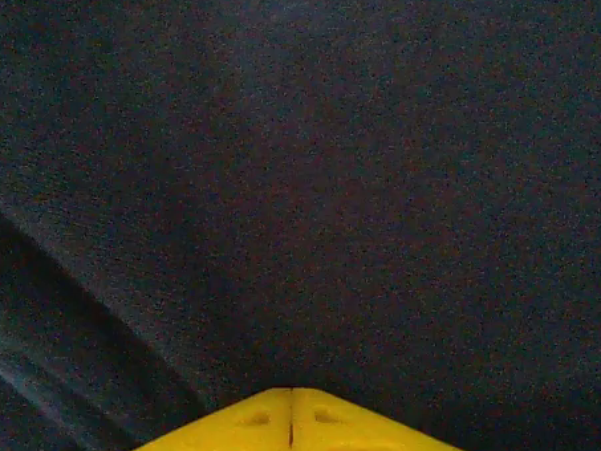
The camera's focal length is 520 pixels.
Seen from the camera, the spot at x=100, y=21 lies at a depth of 9.5 centimeters.
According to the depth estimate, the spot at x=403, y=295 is 9.6 centimeters from the camera.
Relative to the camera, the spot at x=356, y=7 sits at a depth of 8.6 centimeters.
